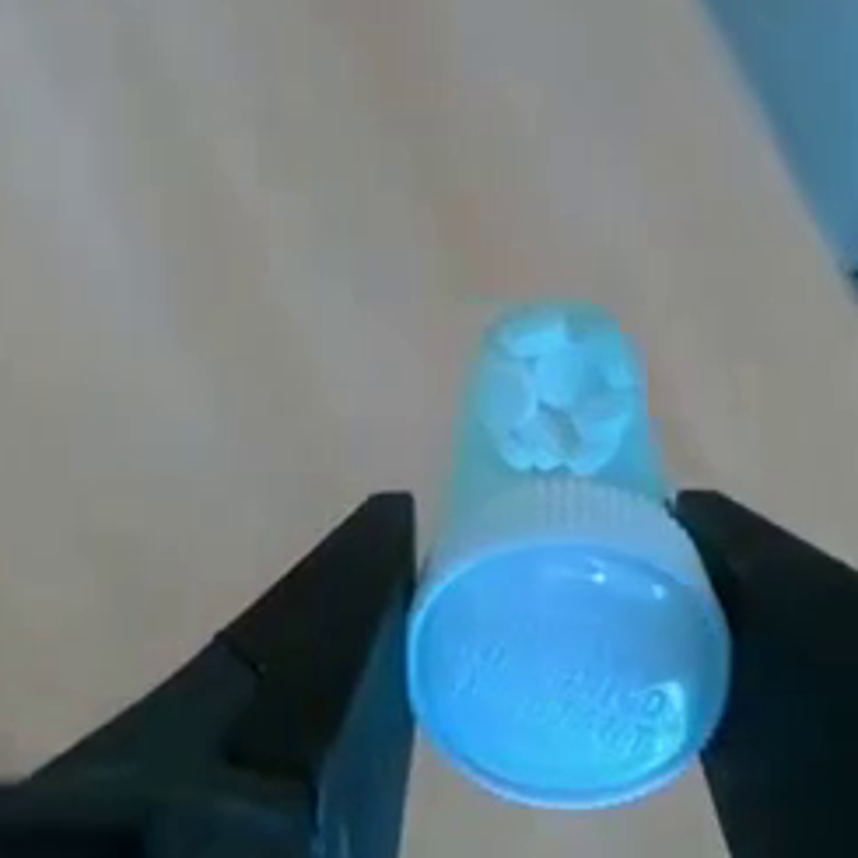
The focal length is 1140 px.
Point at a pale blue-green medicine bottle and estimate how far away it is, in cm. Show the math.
Location: (569, 625)
Opposite edges: (429, 556), (698, 556)
Apparent span = 698 - 429 = 269 px
Real span ~ 2.1 cm
Distance from the camera = focal length * real span / apparent span = 1140 * 2.1 / 269 = 8.9 cm
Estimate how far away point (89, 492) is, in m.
0.22
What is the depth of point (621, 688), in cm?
8.8
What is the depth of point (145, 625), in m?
0.22
